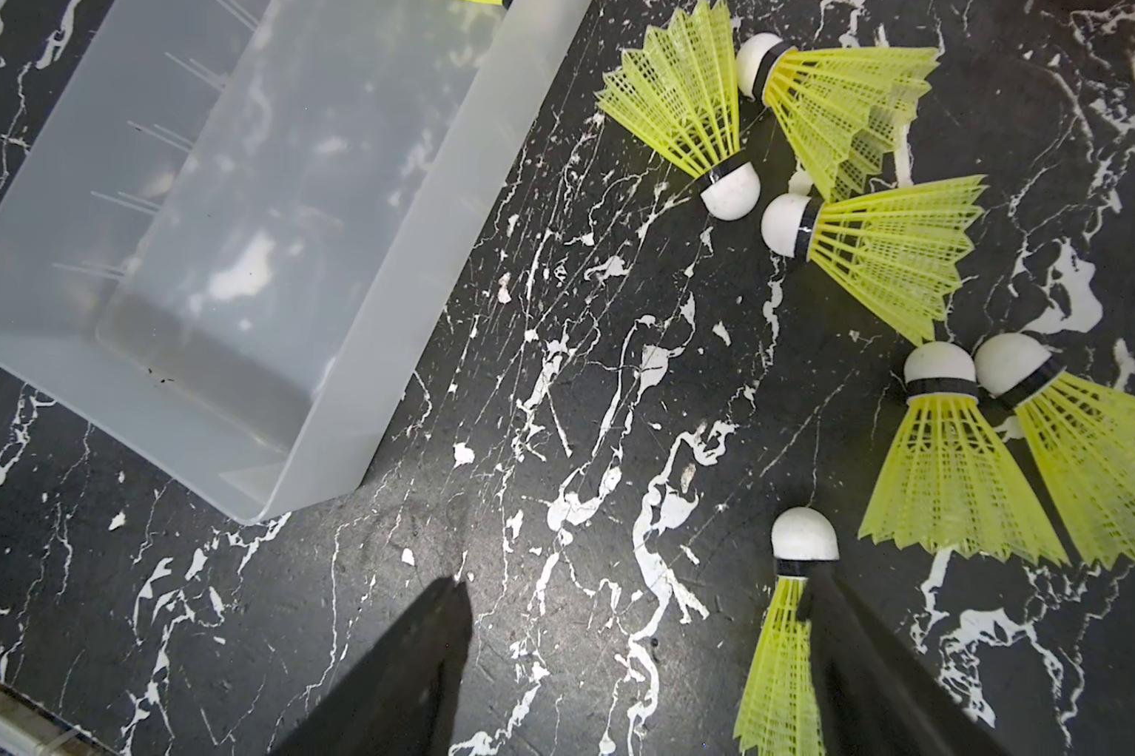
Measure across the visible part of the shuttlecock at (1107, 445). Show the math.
Real span ≈ 5.2 cm
Edge pixels: (1067, 529), (1131, 396)
Span in pixels = √((1131 - 1067)² + (529 - 396)²) = 148 px
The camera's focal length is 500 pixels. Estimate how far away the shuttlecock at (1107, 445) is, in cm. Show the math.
Distance = focal length · real span / span in pixels = 500 · 5.2 / 148 = 17.6 cm
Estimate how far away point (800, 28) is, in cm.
25.0
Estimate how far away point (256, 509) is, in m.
0.191
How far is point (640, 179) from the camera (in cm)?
24.8
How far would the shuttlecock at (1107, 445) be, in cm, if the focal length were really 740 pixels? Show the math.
Distance = focal length · real span / span in pixels = 740 · 5.2 / 148 = 26.0 cm
